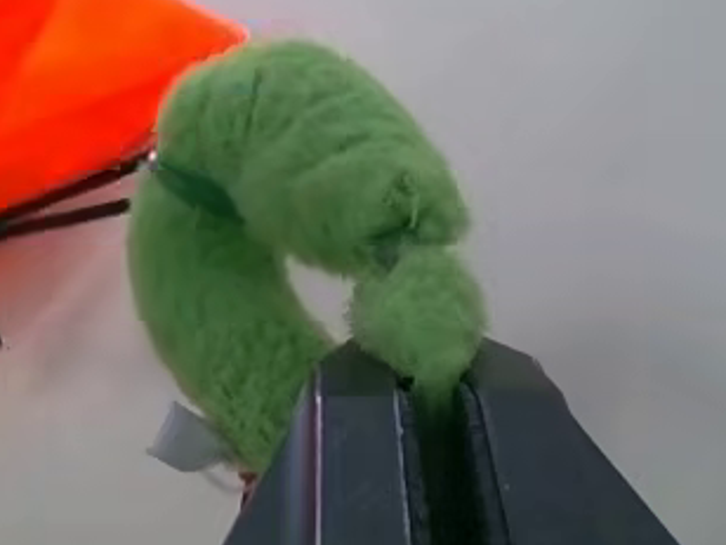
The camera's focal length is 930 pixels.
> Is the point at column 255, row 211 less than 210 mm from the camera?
yep
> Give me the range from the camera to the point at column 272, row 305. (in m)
It's about 0.109 m away.
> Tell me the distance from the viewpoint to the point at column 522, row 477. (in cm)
Maybe 6.8 cm.
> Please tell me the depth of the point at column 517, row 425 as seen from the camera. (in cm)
The camera is 7.3 cm from the point at column 517, row 425.
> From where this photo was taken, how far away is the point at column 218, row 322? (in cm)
Around 10.8 cm.
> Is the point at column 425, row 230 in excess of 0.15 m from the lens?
nope
